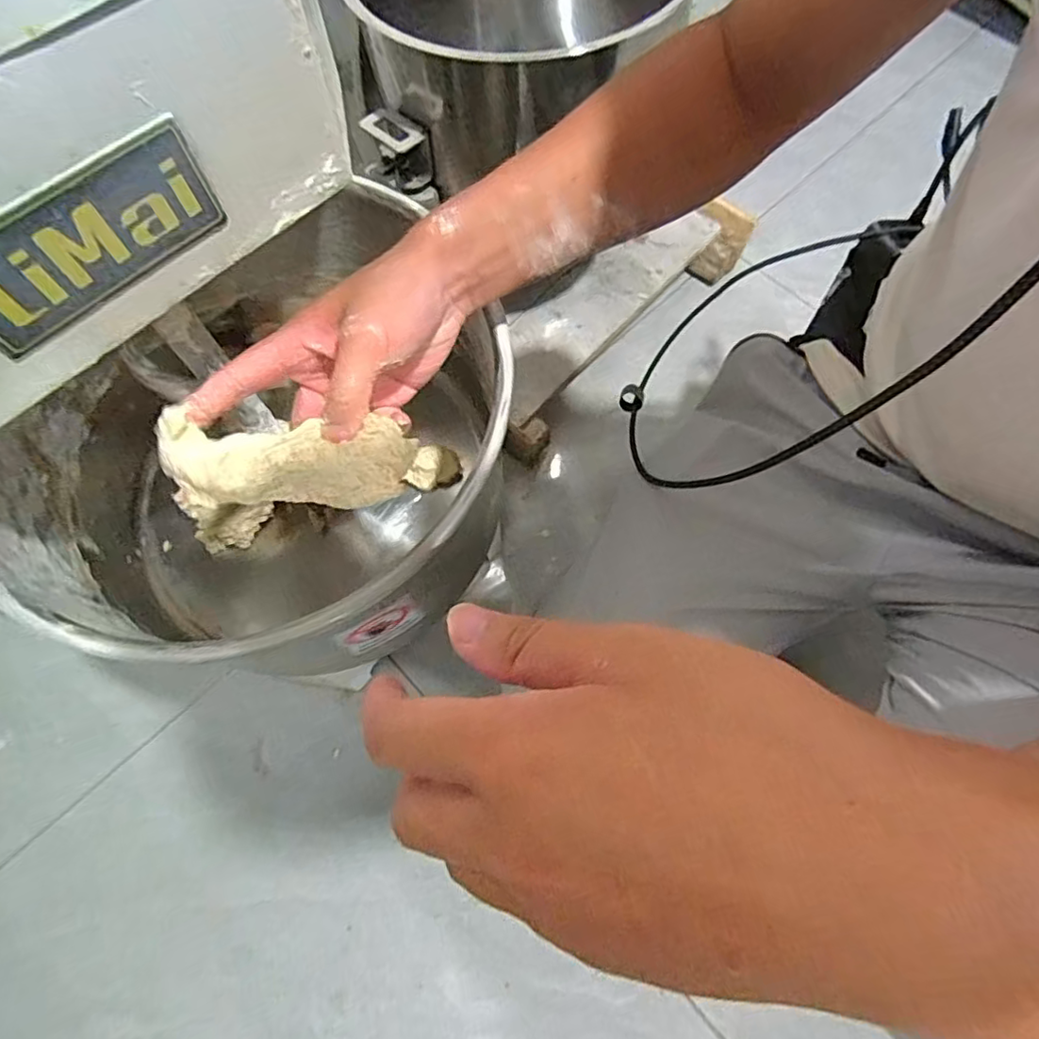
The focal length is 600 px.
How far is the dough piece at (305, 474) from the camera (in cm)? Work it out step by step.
Edge pixels: (157, 458), (453, 472)
True span: about 15.4 cm
Span in the image = sqrt((453 - 157)^2 + (472 - 458)^2) = 296 px
Distance from the camera = focal length * true span / span in the image = 600 * 15.4 / 296 = 31.2 cm
